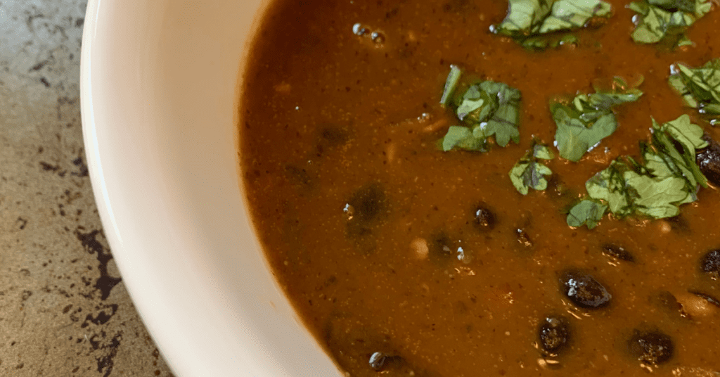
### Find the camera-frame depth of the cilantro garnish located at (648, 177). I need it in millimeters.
150 mm

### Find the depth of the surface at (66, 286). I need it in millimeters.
147 mm

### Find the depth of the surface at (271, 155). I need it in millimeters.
151 mm

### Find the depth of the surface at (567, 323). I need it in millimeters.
148 mm

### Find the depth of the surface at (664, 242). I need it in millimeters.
149 mm

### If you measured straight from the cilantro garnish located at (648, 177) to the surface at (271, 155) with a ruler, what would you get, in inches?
3.2 in

